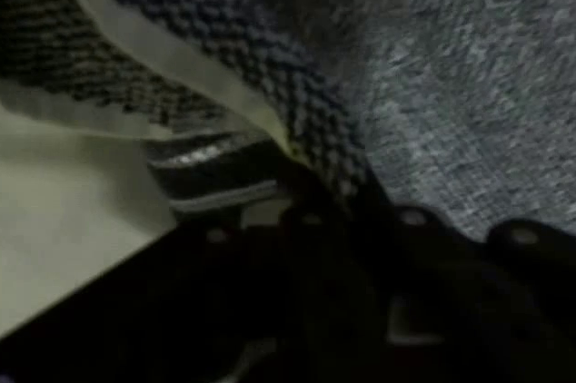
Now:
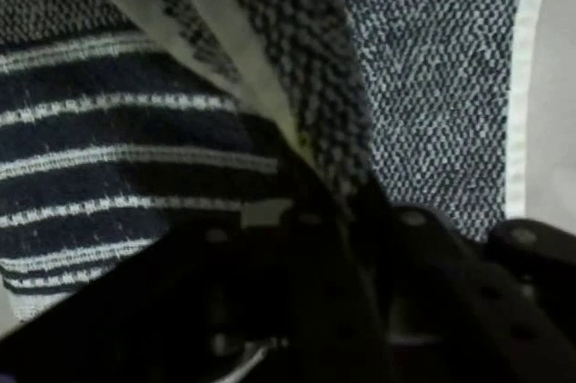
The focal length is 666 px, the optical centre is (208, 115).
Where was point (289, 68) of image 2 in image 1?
moved
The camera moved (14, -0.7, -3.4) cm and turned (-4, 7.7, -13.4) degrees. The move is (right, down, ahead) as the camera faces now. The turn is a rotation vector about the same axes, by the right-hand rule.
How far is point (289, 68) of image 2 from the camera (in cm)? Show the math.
Same point in image 1: it moved, so can't triangulate
Depth ≈ 15.0 cm
